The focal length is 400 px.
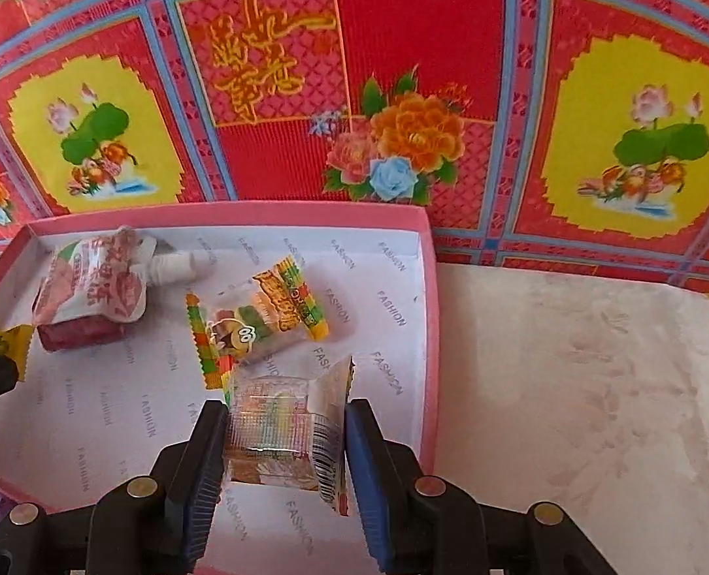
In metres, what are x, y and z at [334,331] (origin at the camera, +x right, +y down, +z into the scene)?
(-0.009, 0.020, 0.186)

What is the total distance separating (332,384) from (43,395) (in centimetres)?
17.0

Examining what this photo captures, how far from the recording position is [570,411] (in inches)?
6.08

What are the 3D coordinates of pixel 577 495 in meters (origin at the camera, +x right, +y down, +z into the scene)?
(0.095, 0.081, 0.130)

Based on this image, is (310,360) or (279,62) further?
(310,360)

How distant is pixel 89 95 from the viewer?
6.04 inches

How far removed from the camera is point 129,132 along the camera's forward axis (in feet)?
0.566

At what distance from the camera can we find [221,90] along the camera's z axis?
156 mm

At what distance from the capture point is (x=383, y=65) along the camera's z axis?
145 mm

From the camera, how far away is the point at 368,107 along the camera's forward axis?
0.160m

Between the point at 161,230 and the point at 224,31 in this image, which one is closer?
the point at 224,31

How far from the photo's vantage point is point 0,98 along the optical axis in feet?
0.473

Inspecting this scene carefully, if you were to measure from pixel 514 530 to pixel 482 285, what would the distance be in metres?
0.150

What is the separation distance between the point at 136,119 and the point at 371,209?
5.02 inches

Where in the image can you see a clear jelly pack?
[282,425]

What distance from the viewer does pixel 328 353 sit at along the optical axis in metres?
0.178

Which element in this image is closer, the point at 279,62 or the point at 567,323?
the point at 279,62

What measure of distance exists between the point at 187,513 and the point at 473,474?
0.380ft
